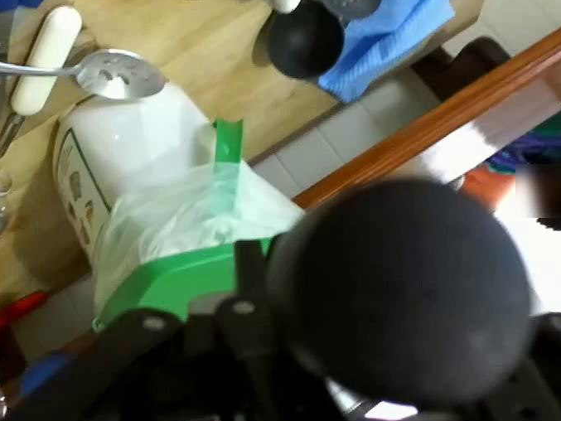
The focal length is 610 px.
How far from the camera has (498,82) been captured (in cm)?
77.0

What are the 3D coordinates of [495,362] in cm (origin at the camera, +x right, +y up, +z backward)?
(2.7, -2.0, -8.2)

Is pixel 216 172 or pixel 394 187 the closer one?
pixel 394 187

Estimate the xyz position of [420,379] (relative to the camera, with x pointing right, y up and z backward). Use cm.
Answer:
(1.8, -2.2, -8.0)

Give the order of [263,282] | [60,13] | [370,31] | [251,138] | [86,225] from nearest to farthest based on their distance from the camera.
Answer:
1. [263,282]
2. [60,13]
3. [86,225]
4. [370,31]
5. [251,138]

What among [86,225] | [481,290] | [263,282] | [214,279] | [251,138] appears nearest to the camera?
[481,290]

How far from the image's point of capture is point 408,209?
8.7cm

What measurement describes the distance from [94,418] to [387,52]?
28.05 inches

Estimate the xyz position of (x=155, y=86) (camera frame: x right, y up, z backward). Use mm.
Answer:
(-117, 115, -556)

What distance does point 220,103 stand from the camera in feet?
2.35

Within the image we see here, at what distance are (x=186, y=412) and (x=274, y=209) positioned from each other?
1.310 ft

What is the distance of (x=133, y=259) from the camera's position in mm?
473

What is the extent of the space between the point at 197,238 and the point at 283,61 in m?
0.28

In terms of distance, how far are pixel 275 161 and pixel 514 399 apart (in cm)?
92.1

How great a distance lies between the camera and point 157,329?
0.12m

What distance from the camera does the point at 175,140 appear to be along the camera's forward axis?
1.788 feet

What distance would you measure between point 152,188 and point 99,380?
41.9 cm

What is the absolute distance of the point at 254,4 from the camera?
60.3cm

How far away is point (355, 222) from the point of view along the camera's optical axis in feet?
0.28

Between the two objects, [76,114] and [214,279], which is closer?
[214,279]

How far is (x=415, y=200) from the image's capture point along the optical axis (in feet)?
0.29

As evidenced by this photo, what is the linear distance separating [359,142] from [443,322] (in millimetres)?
965

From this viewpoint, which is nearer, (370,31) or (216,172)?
(216,172)
